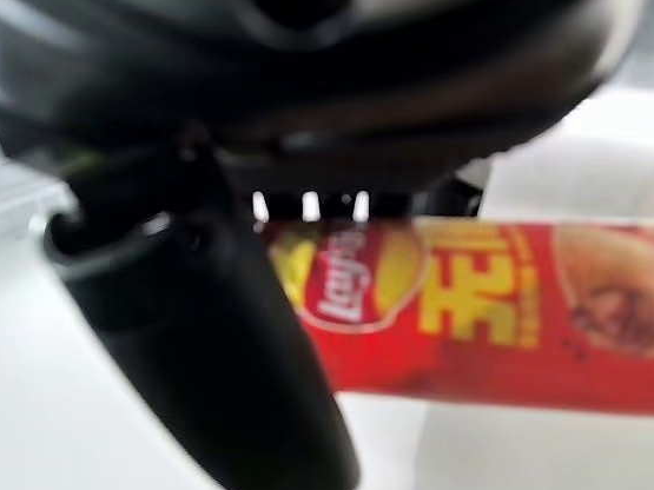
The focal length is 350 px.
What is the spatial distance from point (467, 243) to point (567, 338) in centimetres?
3.3

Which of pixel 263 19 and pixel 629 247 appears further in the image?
pixel 629 247

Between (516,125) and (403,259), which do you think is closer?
(516,125)

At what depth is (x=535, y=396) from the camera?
0.086 m

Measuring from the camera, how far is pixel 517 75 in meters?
0.051

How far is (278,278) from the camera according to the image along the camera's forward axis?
0.061m

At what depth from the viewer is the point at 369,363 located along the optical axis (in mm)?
92

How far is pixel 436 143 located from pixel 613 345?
0.070 m

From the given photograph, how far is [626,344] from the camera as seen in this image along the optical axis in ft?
0.280

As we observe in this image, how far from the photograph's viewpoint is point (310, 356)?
0.201 ft

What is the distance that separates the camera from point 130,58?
0.152 feet

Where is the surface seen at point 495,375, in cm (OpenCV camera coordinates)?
(4.1, 3.2, 8.5)

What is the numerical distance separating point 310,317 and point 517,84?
73 millimetres

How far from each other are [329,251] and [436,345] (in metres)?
0.040

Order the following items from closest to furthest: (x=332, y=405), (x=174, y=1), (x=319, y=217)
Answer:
1. (x=174, y=1)
2. (x=332, y=405)
3. (x=319, y=217)

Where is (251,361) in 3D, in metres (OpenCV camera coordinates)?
(-0.011, 0.017, 0.053)

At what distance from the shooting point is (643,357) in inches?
3.33

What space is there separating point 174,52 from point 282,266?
0.070 metres

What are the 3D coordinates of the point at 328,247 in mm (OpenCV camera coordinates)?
(0, 1, 106)

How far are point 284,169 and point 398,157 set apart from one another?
0.036 metres

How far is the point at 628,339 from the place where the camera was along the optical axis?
8.6 centimetres

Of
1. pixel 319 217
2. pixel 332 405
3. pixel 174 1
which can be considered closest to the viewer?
pixel 174 1

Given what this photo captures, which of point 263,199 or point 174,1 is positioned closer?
point 174,1
